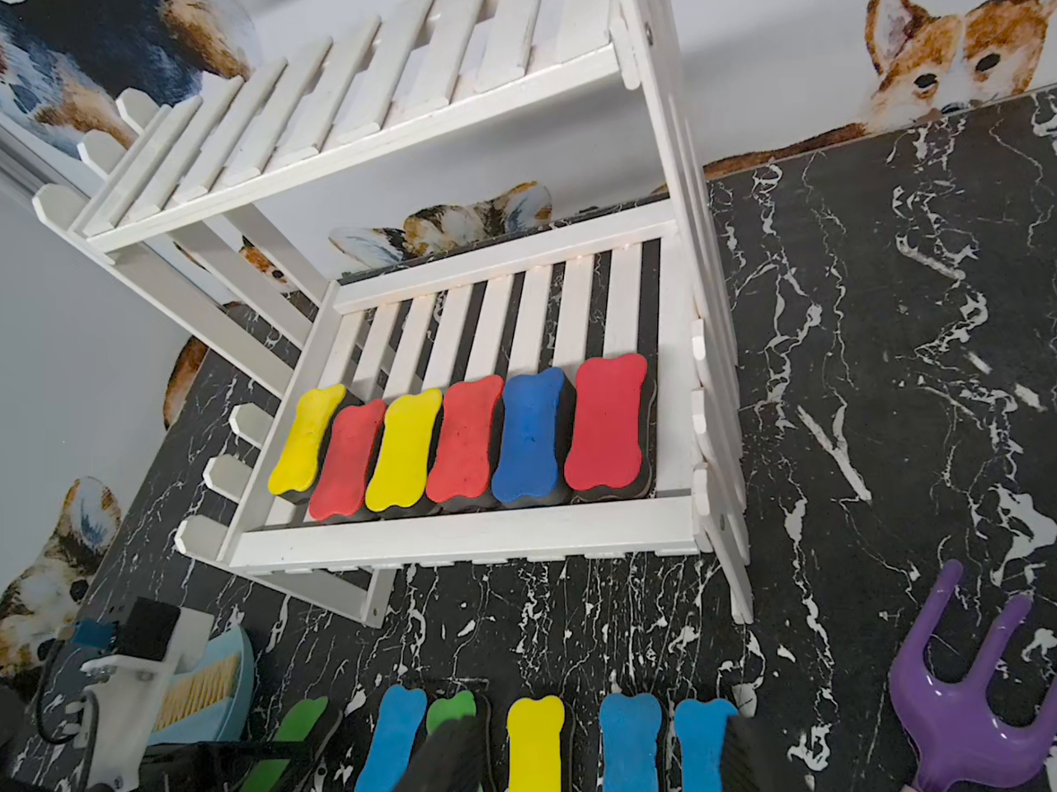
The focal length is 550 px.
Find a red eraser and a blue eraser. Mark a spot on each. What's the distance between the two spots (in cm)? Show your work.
Red eraser: pixel (358, 424), depth ≈ 33.0 cm
Blue eraser: pixel (633, 716), depth ≈ 32.6 cm
Gap in the image plane ≈ 22.9 cm
Depth gap = 33.0 - 32.6 = 0.4 cm
Total distance = √(gap in the image plane² + depth gap²) = √(22.9² + 0.4²) = 22.9 cm
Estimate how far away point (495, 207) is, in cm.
65.0
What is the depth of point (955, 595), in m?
0.316
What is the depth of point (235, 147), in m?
0.259
